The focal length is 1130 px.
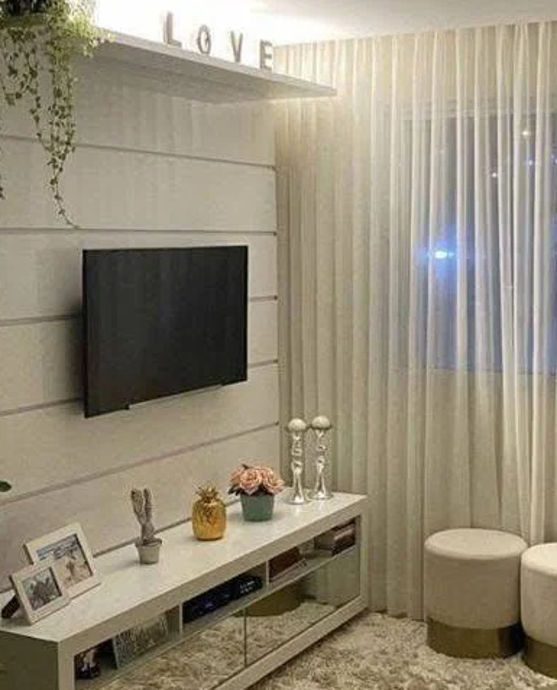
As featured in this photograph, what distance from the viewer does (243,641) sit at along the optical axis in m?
4.24

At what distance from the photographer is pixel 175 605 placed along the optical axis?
3890 mm

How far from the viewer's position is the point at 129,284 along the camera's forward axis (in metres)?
4.22

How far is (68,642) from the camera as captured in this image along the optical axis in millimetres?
3402

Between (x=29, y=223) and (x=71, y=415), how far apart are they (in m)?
0.70

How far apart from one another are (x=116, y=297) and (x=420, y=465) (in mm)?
1703

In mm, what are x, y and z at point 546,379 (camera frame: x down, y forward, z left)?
(148, 4733, -1141)

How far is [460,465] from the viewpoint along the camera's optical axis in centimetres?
494

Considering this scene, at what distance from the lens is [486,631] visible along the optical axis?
178 inches

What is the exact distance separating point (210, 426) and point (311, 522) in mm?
618

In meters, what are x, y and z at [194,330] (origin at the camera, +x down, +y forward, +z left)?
(-0.06, 4.61, 0.34)

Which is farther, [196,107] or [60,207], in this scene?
[196,107]

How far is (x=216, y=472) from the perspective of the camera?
492cm

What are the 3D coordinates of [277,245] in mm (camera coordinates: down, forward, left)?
(-471, 5361, 4)

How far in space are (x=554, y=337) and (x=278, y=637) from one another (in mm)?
1686

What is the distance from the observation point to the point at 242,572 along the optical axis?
4.24m

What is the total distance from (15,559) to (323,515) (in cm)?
139

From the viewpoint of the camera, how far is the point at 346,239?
5204 mm

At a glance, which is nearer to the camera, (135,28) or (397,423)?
(135,28)

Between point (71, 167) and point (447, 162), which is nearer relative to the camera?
point (71, 167)

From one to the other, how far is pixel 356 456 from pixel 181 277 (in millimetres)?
1308
